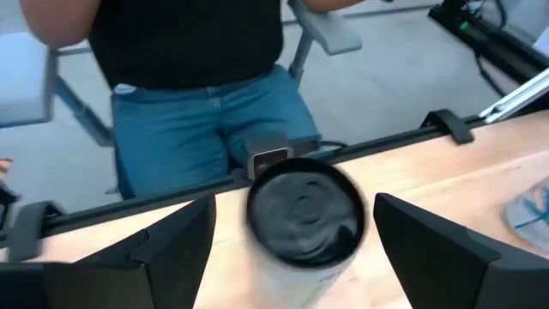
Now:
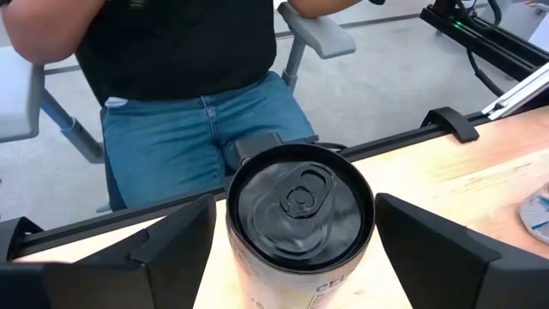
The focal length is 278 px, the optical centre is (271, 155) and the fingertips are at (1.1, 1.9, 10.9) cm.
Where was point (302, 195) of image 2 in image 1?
[306, 203]
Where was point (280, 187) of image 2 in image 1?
[287, 197]
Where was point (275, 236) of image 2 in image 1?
[284, 237]
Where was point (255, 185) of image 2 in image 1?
[265, 194]
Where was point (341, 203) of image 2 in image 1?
[340, 209]
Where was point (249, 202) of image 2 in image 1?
[259, 209]
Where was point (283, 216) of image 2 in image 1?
[290, 221]
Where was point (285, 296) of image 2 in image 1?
[289, 285]
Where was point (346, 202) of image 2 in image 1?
[344, 208]
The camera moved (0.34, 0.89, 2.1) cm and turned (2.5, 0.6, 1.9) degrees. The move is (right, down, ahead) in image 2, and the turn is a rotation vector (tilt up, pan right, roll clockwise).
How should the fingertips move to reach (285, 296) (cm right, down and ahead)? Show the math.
Match in image 1: (289, 285)
Lens distortion: small
Without the rotation = (289, 285) rotated by (-2.5, -0.6, -1.9) degrees = (291, 299)
Parallax in x = 291 - 285 = 6 px, too small to triangulate
Depth ~ 10.3 cm
Right of the camera = (x - centre x) * depth / focal length = (285 - 271) * 10.3 / 278 = 0.5 cm
Down from the camera = (y - centre y) * depth / focal length = (296 - 155) * 10.3 / 278 = 5.2 cm
From the fingertips = (right, down, depth) - fingertips = (0.5, 5.2, 10.3) - (1.1, 1.9, 10.9) = (-0.6, 3.3, -0.6) cm
Between the fingers? no
